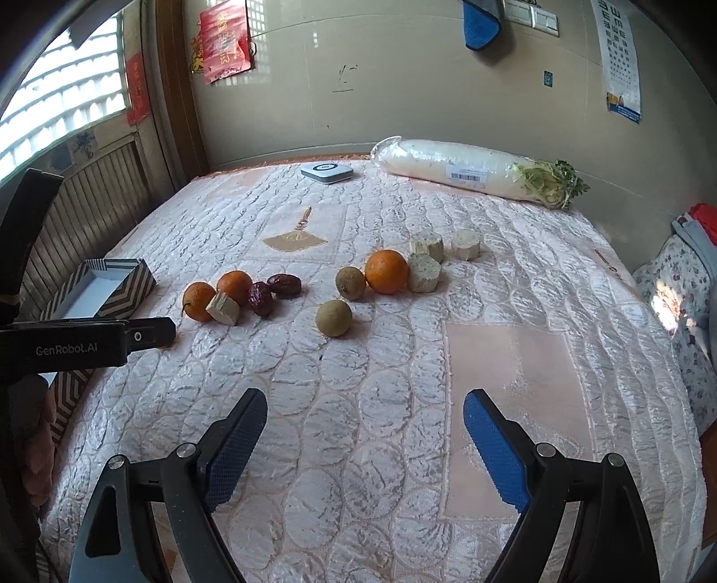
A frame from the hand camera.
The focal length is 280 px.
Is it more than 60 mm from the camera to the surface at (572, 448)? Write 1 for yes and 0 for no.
1
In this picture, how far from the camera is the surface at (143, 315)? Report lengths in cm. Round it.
22 cm
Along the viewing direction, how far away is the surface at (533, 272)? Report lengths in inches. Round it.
9 in
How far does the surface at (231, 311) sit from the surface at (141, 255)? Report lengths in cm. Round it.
28 cm
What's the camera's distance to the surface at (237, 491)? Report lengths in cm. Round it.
12 cm
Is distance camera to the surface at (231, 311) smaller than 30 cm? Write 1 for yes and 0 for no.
1
